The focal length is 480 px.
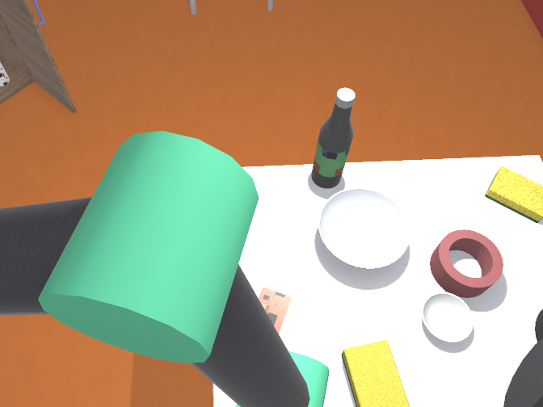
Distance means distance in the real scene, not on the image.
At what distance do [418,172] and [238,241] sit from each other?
77.1cm

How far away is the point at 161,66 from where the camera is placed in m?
2.18

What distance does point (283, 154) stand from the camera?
1944 mm

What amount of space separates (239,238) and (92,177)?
1.69 metres

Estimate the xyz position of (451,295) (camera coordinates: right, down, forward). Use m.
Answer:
(0.309, 0.158, 0.831)

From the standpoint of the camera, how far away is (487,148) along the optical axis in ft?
6.59

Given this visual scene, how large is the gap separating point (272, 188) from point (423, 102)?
141.1cm

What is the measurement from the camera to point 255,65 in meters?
2.21

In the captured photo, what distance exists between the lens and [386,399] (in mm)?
728

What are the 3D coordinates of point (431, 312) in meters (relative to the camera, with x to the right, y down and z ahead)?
(0.274, 0.187, 0.830)

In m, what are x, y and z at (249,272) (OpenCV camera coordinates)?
(-0.040, 0.123, 0.858)

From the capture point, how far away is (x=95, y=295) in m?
0.23

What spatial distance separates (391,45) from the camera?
231.8cm

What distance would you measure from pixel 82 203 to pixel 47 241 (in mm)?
31

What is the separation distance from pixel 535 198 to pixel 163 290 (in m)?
0.90

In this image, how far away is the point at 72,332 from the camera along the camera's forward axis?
1.53 meters

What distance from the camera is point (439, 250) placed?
2.768 ft
